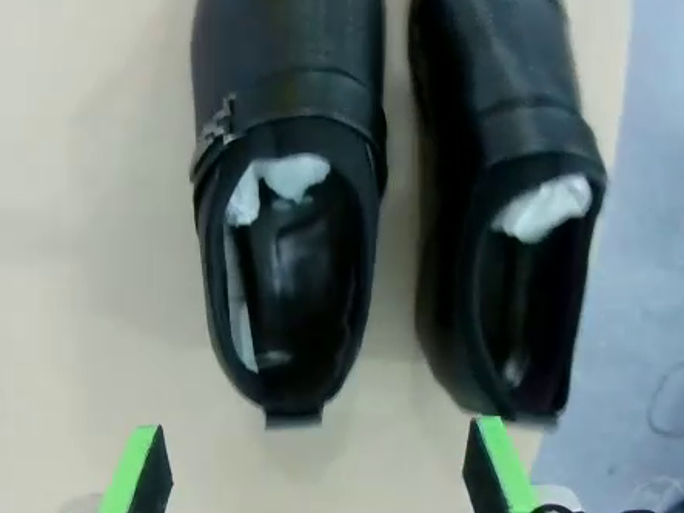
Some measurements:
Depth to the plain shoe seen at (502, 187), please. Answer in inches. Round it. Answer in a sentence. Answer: The distance between the lens and the plain shoe seen at (502, 187) is 8 in.
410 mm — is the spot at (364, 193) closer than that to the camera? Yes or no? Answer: Yes
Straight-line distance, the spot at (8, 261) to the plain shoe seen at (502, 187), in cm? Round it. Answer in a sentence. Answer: Going straight from the spot at (8, 261) to the plain shoe seen at (502, 187) covers 26 cm.
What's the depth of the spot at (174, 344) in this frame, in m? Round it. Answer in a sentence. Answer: The camera sees the spot at (174, 344) at a depth of 0.30 m.
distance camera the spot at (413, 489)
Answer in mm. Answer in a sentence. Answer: Along the camera's viewing axis, the spot at (413, 489) is 343 mm out.
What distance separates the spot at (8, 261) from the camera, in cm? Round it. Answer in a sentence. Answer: From the lens, the spot at (8, 261) is about 28 cm away.
